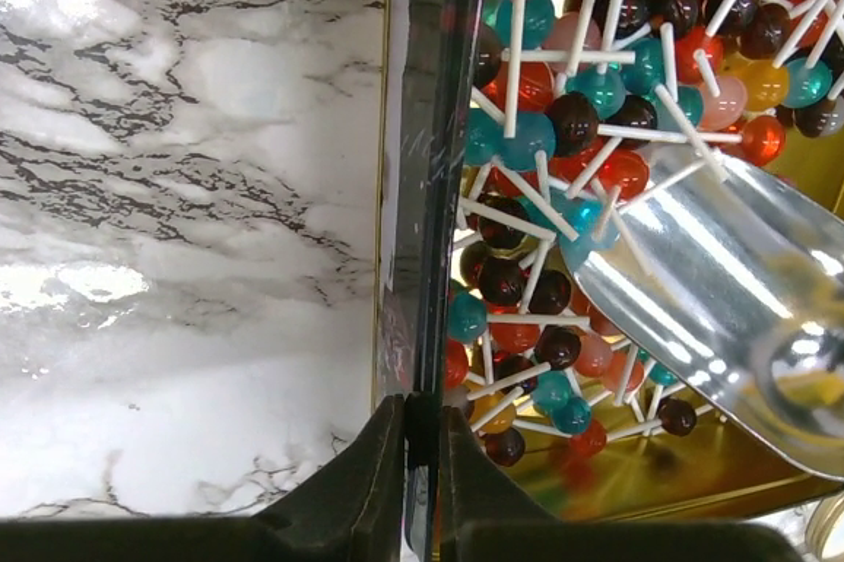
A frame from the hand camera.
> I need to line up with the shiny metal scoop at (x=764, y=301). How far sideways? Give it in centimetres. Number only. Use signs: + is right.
9.2
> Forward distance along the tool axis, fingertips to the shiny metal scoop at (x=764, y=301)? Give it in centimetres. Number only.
2.9
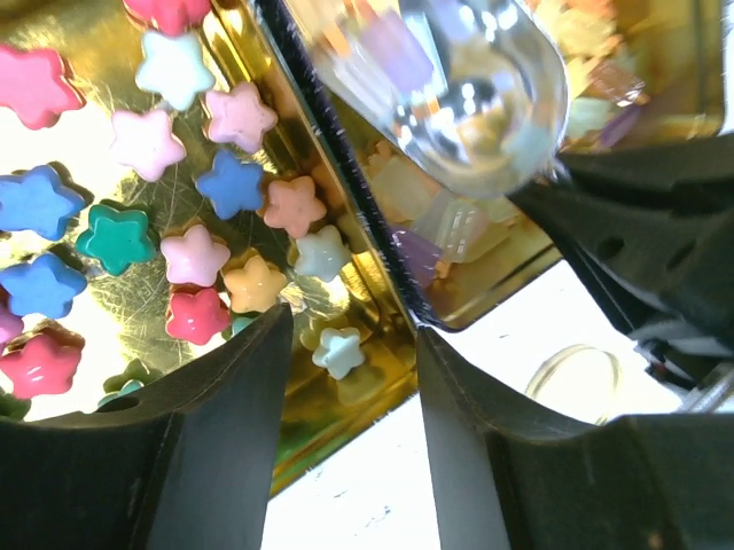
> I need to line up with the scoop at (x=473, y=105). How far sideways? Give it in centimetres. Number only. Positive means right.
4.1
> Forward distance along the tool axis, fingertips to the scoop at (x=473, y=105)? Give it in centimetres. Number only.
6.1
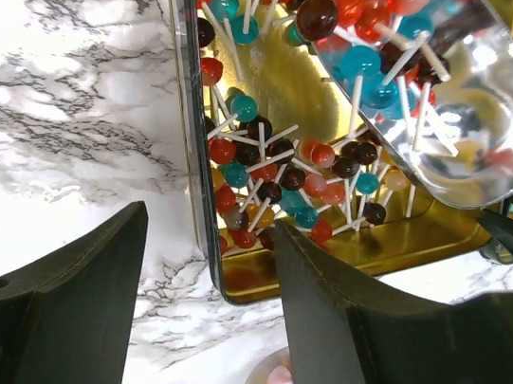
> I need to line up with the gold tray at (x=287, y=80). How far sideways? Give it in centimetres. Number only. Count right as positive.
4.2
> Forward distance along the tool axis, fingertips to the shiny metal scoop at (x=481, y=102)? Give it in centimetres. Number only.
3.8
